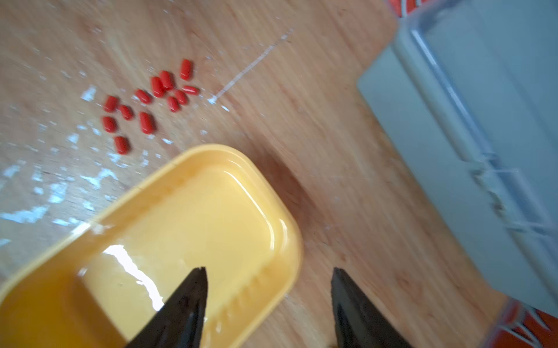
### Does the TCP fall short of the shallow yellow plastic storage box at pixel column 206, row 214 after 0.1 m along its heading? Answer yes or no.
yes

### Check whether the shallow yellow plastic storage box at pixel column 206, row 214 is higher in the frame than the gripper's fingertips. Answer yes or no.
yes

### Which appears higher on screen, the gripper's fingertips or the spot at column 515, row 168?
the spot at column 515, row 168

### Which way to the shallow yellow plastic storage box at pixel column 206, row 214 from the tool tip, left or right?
left

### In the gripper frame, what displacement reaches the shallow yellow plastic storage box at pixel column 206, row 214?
left by 0.087 m, down by 0.068 m and forward by 0.136 m

